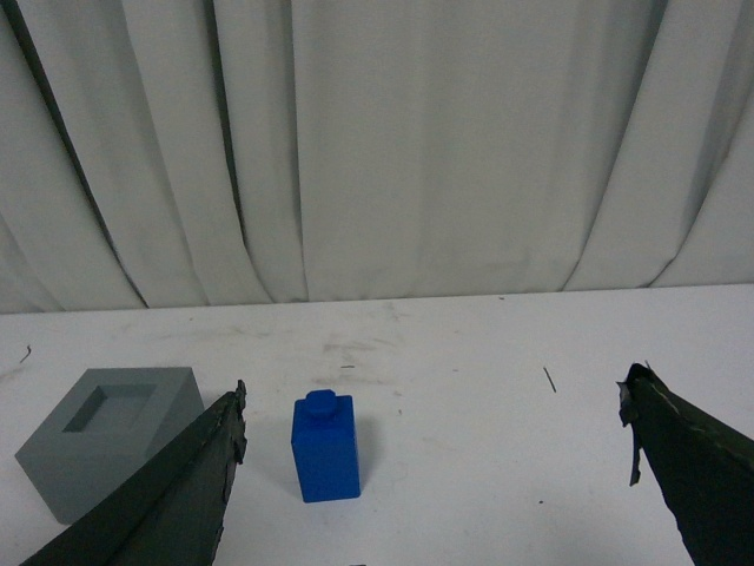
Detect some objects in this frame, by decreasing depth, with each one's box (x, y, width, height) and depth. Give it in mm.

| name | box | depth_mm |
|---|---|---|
| white curtain | [0, 0, 754, 312] | 468 |
| gray box | [15, 368, 189, 156] | 357 |
| blue rectangular bottle | [291, 389, 70, 113] | 333 |

